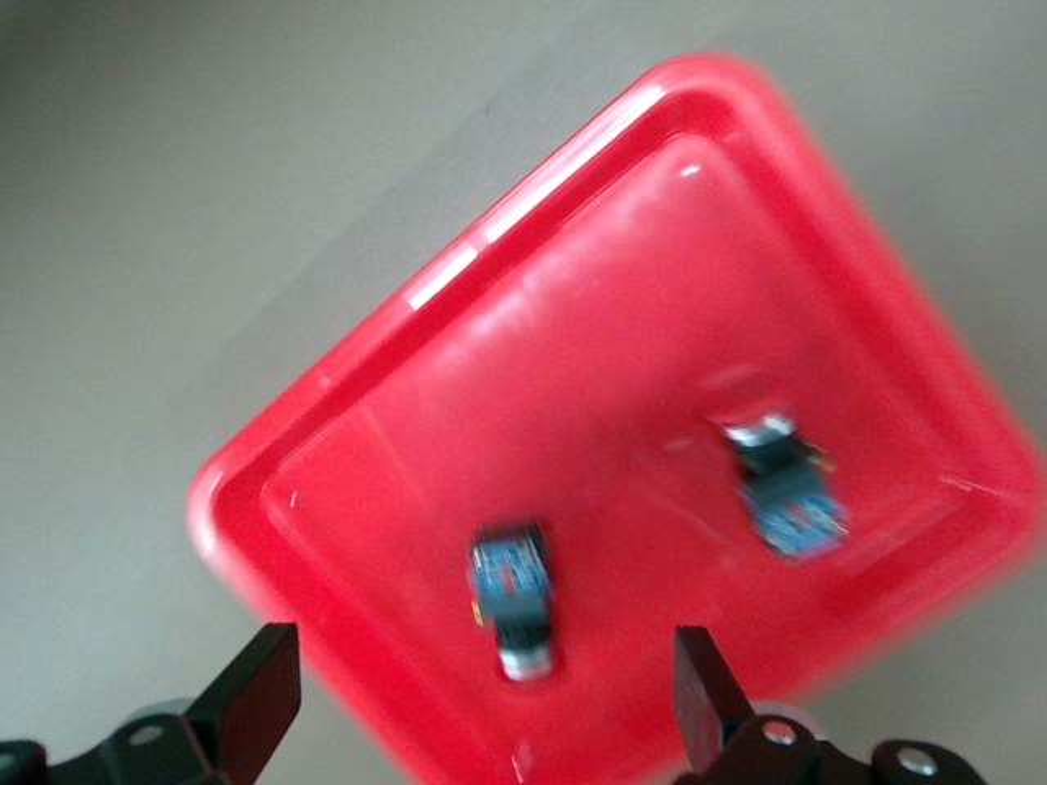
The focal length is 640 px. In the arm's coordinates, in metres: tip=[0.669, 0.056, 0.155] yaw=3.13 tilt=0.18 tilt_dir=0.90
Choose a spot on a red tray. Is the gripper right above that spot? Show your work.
Red tray: at (681, 278)
Where the gripper would land: (542, 452)
Offset right in the picture ≈ 0.065 m
Offset up in the picture ≈ 0.085 m
Picture right, in the arm's axes = (cos(yaw), sin(yaw)) = (cos(3.13), sin(3.13)) = (-1.000, 0.012)
Picture up, in the arm's axes = (-sin(yaw), cos(yaw)) = (-0.012, -1.000)
Move = offset right × picture right + offset up × picture up = 0.065 × (-1.000, 0.012) + 0.085 × (-0.012, -1.000) = (-0.066, -0.084) m
Goal = tip + move = (0.669, 0.056) + (-0.066, -0.084) = (0.603, -0.028) m
Length of the move = √((-0.066)² + (-0.084)²) = 0.107 m
Lined up (within 0.02 m)? 0.107 ≥ 0.02, so no
